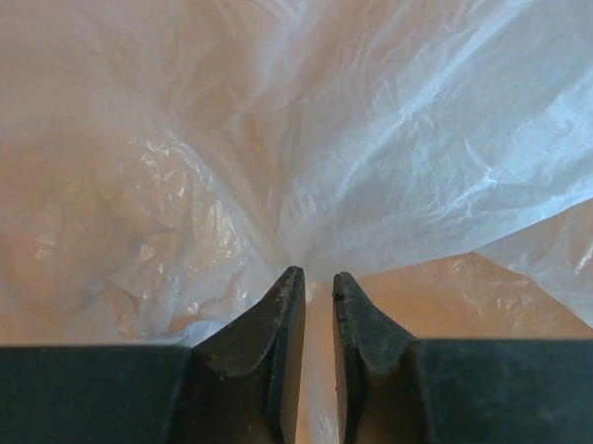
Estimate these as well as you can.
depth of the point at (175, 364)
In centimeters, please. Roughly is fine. It's about 4 centimeters away.
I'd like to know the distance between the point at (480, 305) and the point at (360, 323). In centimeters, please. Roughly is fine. Roughly 11 centimeters in a straight line.
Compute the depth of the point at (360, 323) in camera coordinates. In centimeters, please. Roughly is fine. Around 10 centimeters.
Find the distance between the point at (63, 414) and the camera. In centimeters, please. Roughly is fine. Looks like 3 centimeters.
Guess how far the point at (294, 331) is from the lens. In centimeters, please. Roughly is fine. About 11 centimeters.
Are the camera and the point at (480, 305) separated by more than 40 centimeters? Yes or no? No.
